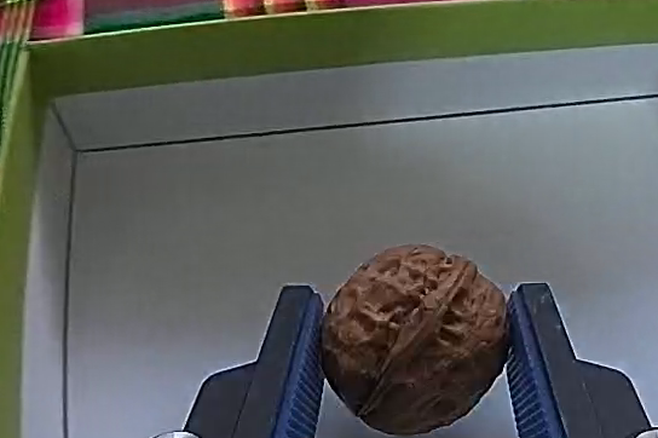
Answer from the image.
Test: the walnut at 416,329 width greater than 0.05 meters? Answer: No
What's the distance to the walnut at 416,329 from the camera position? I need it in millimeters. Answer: Approx. 104 millimeters
